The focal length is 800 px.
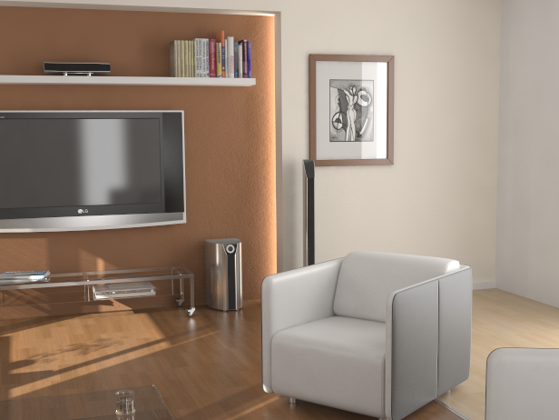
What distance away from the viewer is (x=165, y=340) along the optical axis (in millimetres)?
5392

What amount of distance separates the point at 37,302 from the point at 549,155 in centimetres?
405

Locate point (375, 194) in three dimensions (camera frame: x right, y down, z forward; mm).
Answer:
(792, -131, 6667)

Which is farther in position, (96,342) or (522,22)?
(522,22)

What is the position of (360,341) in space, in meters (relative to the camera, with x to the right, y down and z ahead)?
(0.39, 0.63, 3.85)

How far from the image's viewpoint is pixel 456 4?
22.1ft

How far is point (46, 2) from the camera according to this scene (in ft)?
18.8

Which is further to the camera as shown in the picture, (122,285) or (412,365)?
(122,285)

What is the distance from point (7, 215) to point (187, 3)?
206cm

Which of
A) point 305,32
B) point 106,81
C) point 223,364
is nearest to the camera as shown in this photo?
point 223,364

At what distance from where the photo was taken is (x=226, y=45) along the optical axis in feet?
20.5

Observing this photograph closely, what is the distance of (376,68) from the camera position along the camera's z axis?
6562mm

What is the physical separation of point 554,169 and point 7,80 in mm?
4153

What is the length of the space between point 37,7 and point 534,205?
13.6ft

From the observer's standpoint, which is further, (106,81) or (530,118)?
(530,118)

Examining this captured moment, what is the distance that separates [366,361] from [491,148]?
3.77 m

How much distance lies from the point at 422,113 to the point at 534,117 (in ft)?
2.94

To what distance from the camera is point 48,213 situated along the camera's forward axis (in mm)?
6011

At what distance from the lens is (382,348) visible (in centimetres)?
373

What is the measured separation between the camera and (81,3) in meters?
5.81

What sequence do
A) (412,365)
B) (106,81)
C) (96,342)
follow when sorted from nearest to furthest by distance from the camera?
(412,365), (96,342), (106,81)

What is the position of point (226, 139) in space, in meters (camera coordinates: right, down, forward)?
(-0.43, -0.56, 6.49)

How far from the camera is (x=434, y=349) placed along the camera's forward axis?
3.95 metres
